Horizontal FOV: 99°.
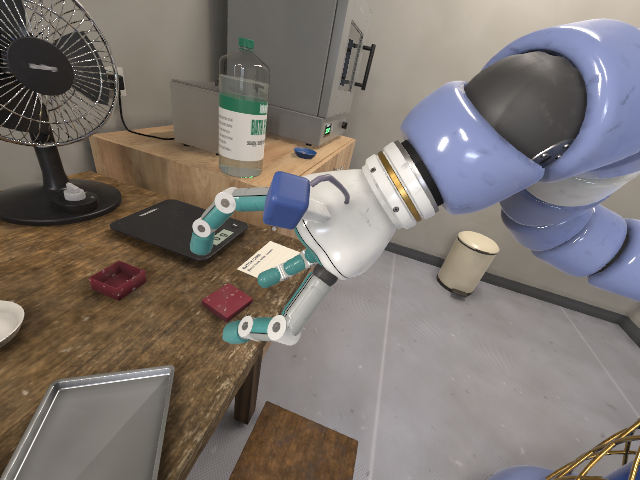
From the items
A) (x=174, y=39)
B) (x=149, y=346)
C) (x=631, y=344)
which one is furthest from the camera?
(x=631, y=344)

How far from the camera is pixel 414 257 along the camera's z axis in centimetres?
209.1

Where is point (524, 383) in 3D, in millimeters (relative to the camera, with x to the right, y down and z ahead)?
(980, 688, 1302)

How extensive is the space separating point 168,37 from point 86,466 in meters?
1.205

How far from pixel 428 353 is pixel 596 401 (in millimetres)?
807

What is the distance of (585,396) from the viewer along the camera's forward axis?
51.41 inches

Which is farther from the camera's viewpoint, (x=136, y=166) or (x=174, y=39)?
(x=174, y=39)

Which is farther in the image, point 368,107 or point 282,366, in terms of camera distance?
point 368,107

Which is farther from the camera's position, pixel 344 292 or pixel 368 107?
pixel 368 107

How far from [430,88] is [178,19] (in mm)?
1316

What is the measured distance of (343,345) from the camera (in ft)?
4.227

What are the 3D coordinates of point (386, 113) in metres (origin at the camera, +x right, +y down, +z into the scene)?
(0.421, -0.800, 1.719)

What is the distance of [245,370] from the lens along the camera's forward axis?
0.358m

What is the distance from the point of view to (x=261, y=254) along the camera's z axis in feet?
1.860

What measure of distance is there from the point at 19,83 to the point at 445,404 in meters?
1.528

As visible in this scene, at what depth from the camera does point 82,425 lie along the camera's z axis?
10.57 inches

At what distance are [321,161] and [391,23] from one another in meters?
1.093

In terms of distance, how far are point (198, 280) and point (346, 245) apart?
0.373 meters

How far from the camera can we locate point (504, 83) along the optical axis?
14.6cm

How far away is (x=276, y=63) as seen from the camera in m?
1.077

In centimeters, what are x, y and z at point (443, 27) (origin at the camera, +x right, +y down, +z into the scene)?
(66.3, -114.1, 145.9)

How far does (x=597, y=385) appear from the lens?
1.379 metres

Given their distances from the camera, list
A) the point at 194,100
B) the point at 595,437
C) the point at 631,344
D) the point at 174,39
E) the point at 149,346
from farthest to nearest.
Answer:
the point at 631,344 → the point at 595,437 → the point at 174,39 → the point at 194,100 → the point at 149,346
